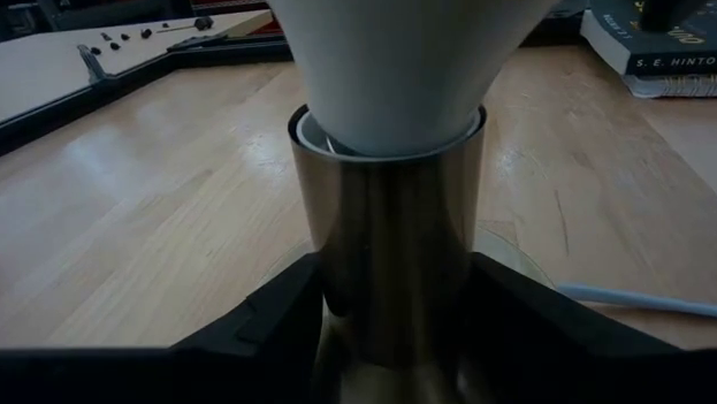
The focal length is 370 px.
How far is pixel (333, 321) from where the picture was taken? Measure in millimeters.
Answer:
about 97 mm
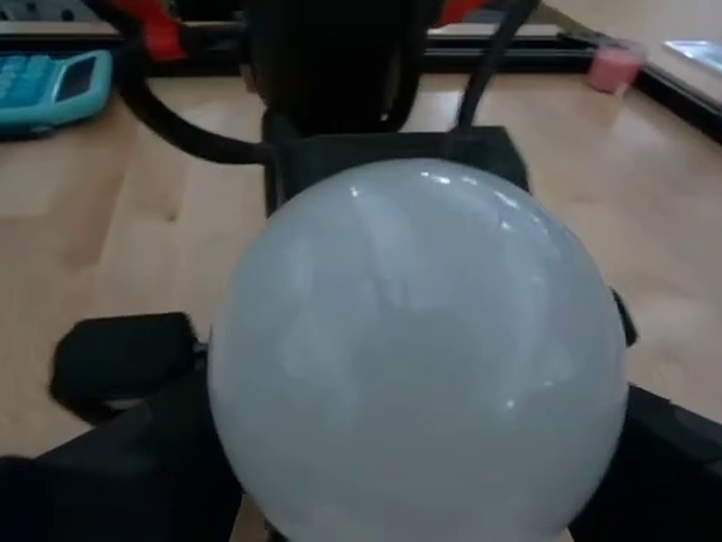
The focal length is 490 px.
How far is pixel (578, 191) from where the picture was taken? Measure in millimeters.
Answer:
about 375 mm
